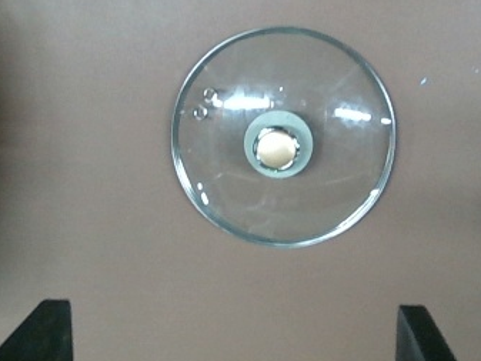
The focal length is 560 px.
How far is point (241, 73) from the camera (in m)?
0.593
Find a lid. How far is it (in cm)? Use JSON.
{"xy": [283, 134], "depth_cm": 54.3}
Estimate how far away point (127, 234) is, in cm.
63.0
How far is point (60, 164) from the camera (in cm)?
62.5
